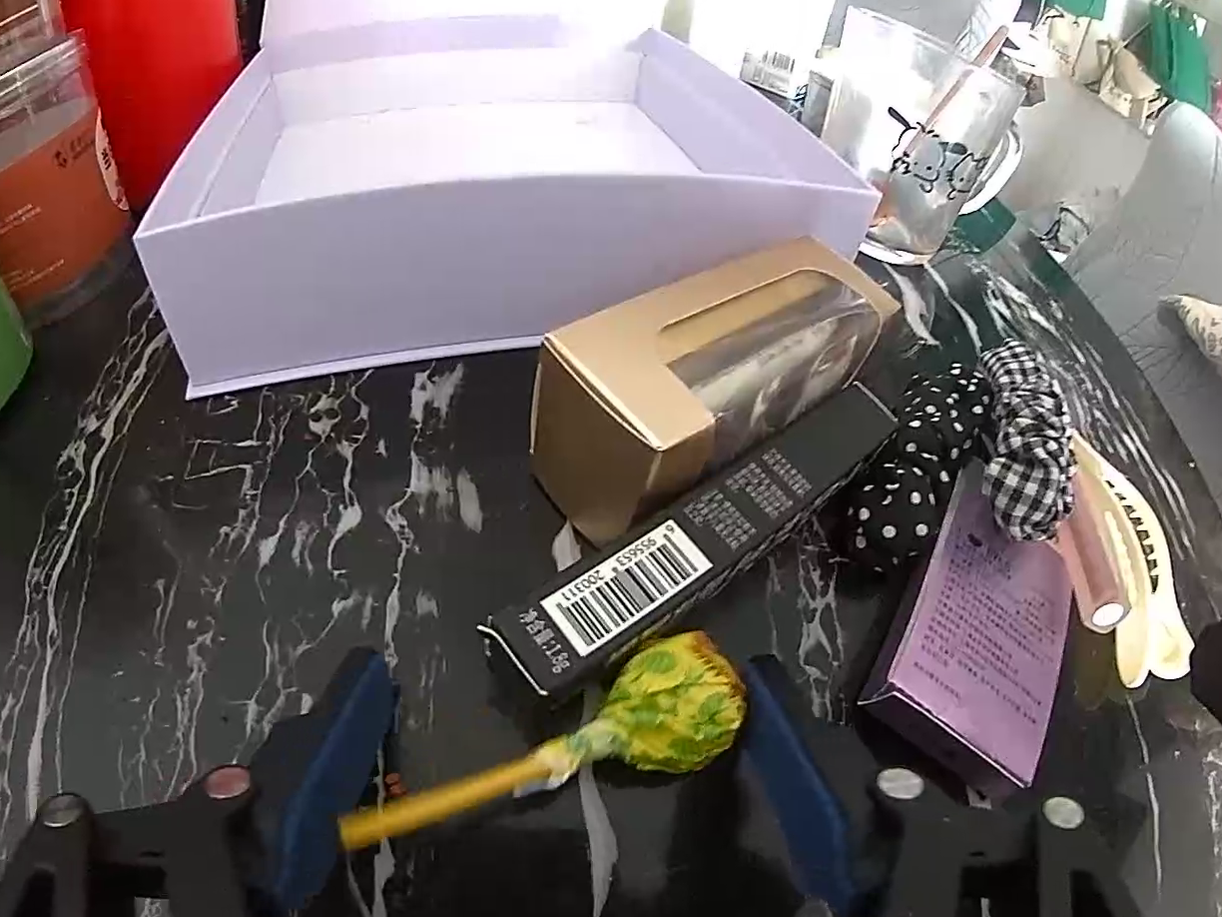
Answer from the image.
**Tell me how wide the black barcode box is.**
Somewhere near 0.019 m.

**How much distance separates the camera from the red canister?**
Estimated at 0.183 m.

